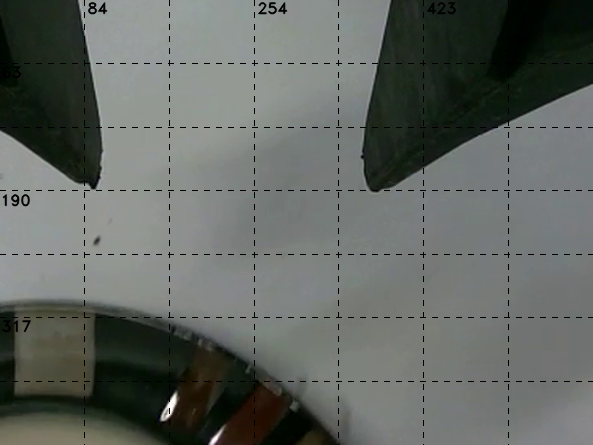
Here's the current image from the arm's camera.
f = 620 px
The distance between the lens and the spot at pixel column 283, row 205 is 23.5cm.
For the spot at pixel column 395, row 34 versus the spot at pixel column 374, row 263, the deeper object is the spot at pixel column 374, row 263.
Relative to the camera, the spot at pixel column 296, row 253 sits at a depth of 22.6cm.
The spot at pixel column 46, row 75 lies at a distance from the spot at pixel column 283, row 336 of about 13.4cm.
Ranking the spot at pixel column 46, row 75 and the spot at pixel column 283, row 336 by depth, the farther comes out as the spot at pixel column 283, row 336.
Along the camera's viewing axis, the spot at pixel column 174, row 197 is 23.2cm out.
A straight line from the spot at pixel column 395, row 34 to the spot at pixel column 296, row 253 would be 10.7cm long.
